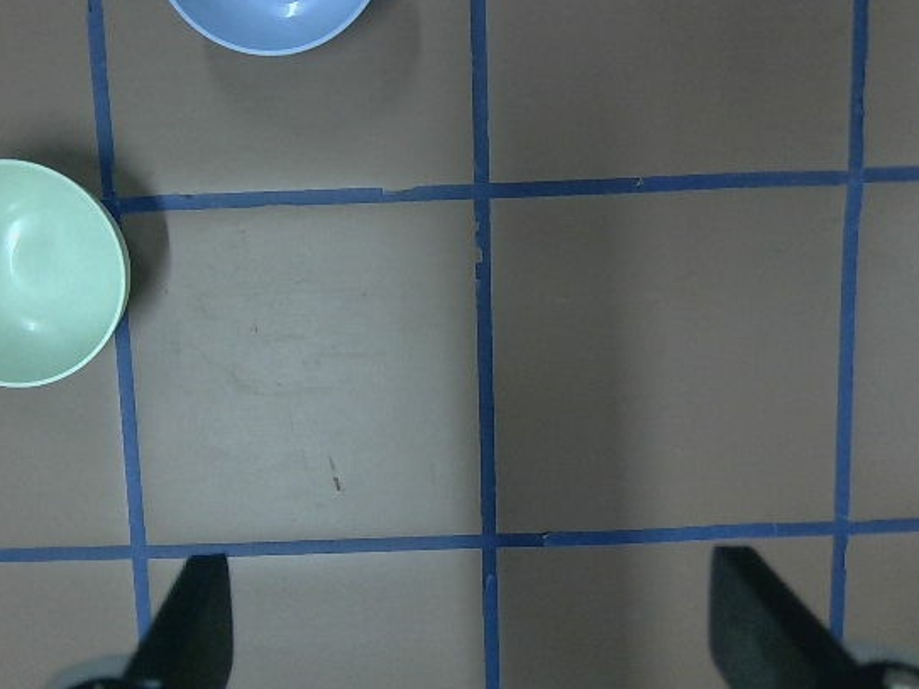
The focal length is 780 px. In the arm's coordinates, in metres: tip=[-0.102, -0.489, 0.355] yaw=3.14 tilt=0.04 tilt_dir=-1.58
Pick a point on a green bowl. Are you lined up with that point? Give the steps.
Green bowl: at (14, 258)
Going straight down, the gripper lands at: (427, 329)
Gap right in the image ~ -0.268 m
Gap up in the image ~ 0.055 m
Image right, in the arm's axes = (cos(yaw), sin(yaw)) = (cos(3.14), sin(3.14)) = (-1.000, 0.002)
Image up, in the arm's axes = (-sin(yaw), cos(yaw)) = (-0.002, -1.000)
Move = gap right * image right + gap up * image up = -0.268 * (-1.000, 0.002) + 0.055 * (-0.002, -1.000) = (0.268, -0.056) m
Target = tip + move = (-0.102, -0.489) + (0.268, -0.056) = (0.166, -0.545) m
Distance to move = sqrt(0.268**2 + (-0.056)**2) = 0.274 m
Lined up (within 0.02 m)? 0.274 >= 0.02, so no
